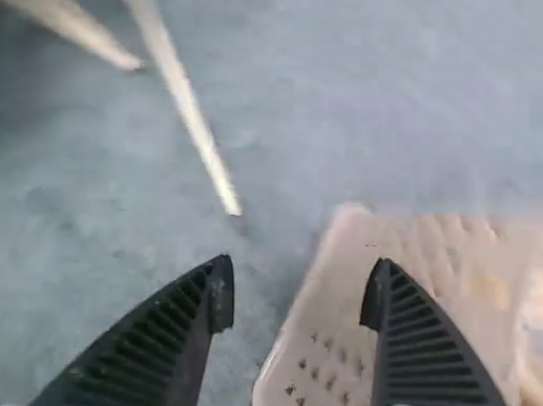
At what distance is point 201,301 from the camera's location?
11.2 cm

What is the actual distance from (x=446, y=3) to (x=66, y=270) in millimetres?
308

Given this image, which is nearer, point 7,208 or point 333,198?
point 7,208

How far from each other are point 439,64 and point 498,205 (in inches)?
4.32

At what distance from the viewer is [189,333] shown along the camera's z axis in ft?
0.33

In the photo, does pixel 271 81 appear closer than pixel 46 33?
No

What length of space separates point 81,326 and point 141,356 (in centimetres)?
17.9

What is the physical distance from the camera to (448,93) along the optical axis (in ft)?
1.10

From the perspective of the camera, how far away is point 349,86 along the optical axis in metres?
0.31

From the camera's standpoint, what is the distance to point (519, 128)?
35.5cm

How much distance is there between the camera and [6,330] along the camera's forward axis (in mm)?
240

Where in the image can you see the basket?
(429, 249)

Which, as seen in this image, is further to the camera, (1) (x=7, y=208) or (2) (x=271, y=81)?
(2) (x=271, y=81)

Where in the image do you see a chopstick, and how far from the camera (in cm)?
(178,91), 27.2 cm

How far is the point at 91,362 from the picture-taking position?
8.9 centimetres

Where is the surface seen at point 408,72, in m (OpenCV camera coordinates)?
(0.094, -0.090, 0.326)

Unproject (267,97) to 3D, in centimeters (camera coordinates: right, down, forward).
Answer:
(-0.3, -6.5, 29.0)

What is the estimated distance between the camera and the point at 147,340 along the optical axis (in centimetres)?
9.6

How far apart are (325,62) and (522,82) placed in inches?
6.48
